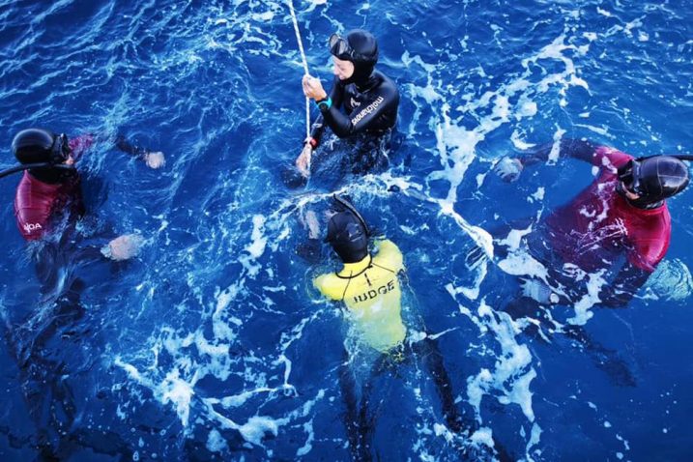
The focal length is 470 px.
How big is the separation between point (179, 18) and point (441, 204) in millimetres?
6643

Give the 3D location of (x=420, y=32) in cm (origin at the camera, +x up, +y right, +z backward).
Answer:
(383, 144, -909)

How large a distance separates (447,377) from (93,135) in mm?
6444

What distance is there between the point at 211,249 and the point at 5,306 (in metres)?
2.66

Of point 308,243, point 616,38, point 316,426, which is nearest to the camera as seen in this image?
point 316,426

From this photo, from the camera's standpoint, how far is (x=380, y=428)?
503 cm

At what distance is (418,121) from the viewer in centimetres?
784

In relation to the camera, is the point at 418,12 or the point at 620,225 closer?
the point at 620,225

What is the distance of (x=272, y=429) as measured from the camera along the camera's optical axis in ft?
16.7

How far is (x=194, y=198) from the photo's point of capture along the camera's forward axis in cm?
689

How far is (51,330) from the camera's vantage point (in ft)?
18.9

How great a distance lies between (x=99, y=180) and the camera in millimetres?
7137

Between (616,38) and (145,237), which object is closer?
(145,237)

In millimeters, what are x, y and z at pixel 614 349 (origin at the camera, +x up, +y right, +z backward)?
(-1417, 3204, -5637)

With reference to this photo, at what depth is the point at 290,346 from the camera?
5.57 m

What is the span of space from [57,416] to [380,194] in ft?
15.7

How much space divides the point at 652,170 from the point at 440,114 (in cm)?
374

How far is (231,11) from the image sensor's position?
9.60m

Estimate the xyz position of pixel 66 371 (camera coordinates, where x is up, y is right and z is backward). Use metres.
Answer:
(-1.63, -3.25, -5.46)

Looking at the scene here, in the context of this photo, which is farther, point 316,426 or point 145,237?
point 145,237

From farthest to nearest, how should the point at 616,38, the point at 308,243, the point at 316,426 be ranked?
the point at 616,38
the point at 308,243
the point at 316,426

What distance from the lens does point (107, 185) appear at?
7066 millimetres

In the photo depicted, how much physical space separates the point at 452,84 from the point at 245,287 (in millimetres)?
5108
